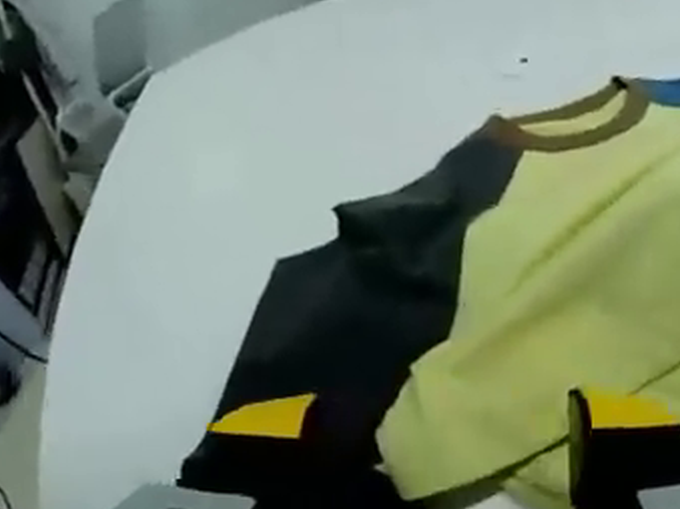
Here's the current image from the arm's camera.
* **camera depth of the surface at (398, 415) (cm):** 14.7
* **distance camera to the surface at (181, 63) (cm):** 77.9
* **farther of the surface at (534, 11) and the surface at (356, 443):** surface at (534, 11)
